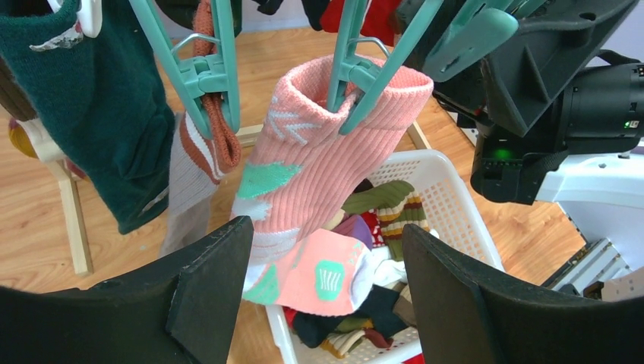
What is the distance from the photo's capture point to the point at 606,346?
0.044m

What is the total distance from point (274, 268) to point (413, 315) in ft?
0.735

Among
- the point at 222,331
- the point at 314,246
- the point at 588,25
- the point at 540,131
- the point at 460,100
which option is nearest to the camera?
the point at 222,331

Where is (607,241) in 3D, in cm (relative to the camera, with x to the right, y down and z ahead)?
(65.9, 13.2, 76.4)

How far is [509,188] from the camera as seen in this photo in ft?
1.030

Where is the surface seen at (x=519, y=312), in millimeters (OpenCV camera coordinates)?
(34, 23, 58)

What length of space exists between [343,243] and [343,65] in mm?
295

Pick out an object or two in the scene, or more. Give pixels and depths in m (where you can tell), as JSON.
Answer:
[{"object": "pink sock", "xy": [319, 174]}, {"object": "teal clothespin", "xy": [365, 76], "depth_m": 0.112}]

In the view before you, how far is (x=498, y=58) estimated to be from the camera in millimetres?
152

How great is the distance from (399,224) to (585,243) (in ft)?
1.872

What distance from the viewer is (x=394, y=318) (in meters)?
0.403

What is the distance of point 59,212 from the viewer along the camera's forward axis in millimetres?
414

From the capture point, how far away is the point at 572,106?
0.254 m

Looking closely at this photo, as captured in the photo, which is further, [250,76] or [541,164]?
[250,76]

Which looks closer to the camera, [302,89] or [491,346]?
[491,346]

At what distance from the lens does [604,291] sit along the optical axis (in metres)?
0.500

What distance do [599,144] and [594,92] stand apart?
0.051 meters

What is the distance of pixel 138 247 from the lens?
430 mm
